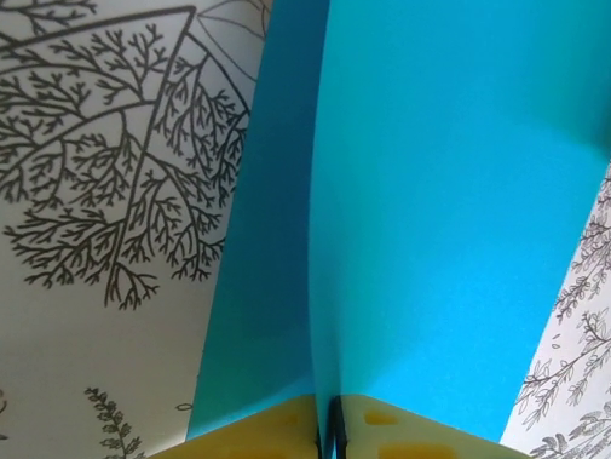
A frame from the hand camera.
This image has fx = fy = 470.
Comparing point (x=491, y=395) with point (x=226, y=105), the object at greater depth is point (x=491, y=395).
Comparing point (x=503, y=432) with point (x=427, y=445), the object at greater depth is point (x=503, y=432).
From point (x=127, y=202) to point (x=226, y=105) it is 2.2 cm.
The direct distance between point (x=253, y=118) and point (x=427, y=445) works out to 5.8 cm.
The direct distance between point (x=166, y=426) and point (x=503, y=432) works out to 12.3 cm.
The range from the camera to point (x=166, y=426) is 9.1 cm.
